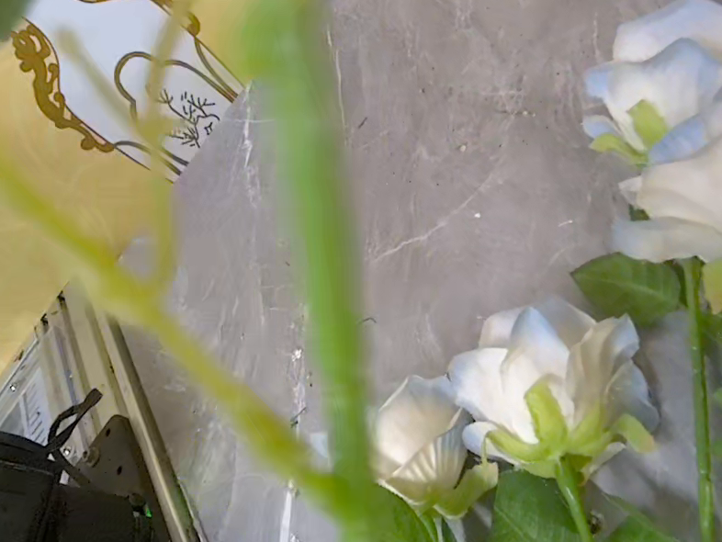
Q1. With the gripper opened to 4.3 inches, will the pale blue-white rose near x=551, y=386 fit between the fingers?
A1. Yes.

Q2. Give me the range from the camera to the pale blue-white rose near x=551, y=386.
A2. 9.4 inches.

